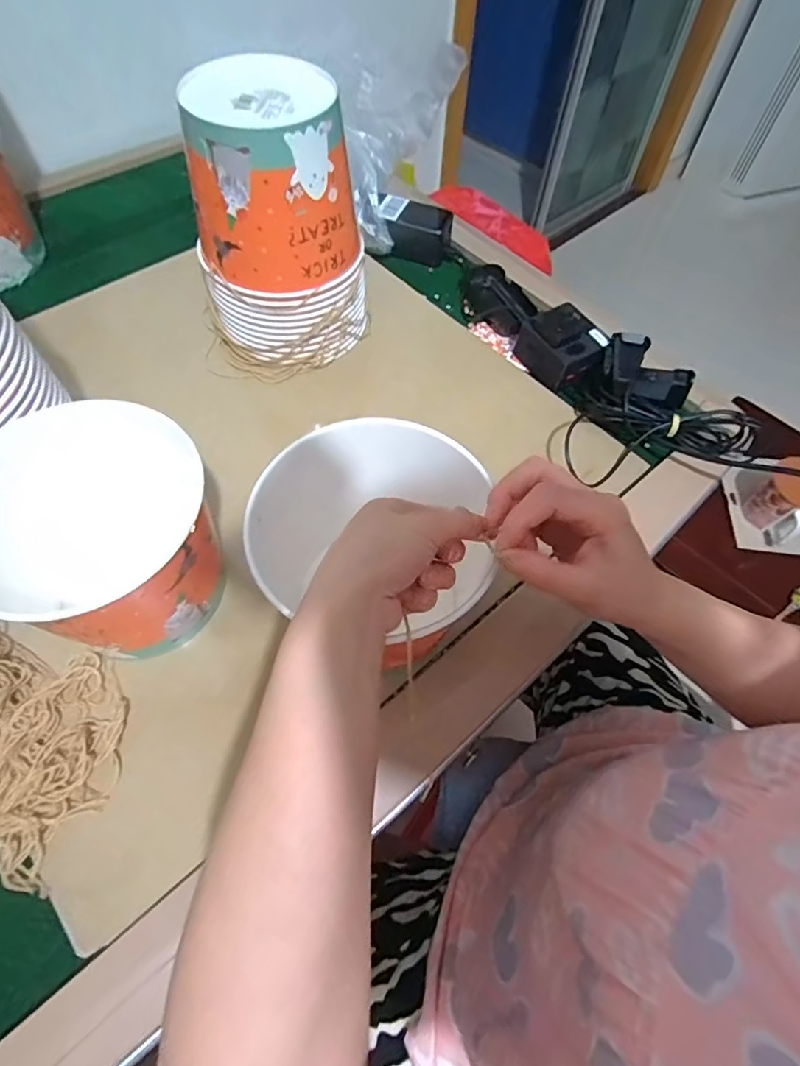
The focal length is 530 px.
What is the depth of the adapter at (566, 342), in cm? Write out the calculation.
Opposite edges: (527, 371), (591, 321)
Actual size ≈ 9.0 cm
Size in pixels = √((591 − 527)² + (371 − 321)²) = 81 px
Distance = focal length × actual size ÷ size in pixels = 530 × 9.0 ÷ 81 = 58.9 cm
